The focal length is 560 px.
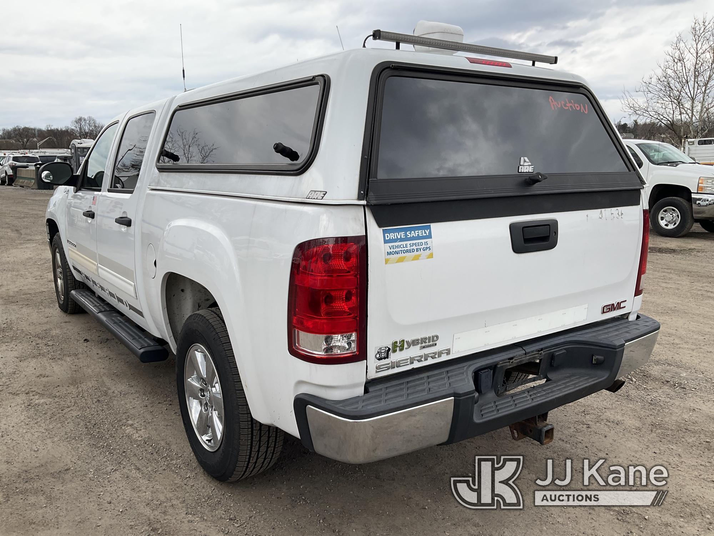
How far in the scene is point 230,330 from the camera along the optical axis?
2.59m

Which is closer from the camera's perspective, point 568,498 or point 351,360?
point 351,360

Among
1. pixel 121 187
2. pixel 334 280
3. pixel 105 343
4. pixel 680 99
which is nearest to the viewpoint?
pixel 334 280

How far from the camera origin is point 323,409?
7.27 ft

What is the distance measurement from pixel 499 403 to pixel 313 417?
0.87 meters

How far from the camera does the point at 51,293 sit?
282 inches

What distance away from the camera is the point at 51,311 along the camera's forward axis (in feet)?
20.6

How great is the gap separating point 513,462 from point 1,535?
8.66ft

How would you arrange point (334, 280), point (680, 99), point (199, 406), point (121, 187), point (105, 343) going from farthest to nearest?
1. point (680, 99)
2. point (105, 343)
3. point (121, 187)
4. point (199, 406)
5. point (334, 280)

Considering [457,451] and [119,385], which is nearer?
[457,451]

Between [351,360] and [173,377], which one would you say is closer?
[351,360]

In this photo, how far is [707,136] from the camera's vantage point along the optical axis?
2697cm

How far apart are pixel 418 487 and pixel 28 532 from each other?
1899mm

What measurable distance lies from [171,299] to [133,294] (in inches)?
22.0

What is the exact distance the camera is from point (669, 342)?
5.20m

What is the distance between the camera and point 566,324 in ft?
9.49

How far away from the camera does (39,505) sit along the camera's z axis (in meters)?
2.83

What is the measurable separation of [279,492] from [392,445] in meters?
1.03

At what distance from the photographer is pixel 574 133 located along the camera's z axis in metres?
3.02

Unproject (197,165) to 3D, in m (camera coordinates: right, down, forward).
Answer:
(-0.89, -0.56, 3.13)

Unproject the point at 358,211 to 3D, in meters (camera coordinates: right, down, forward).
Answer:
(0.00, -0.22, 2.19)

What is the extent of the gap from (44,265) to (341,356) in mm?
8530

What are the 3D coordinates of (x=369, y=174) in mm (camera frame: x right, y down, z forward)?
(49, -372, 2242)
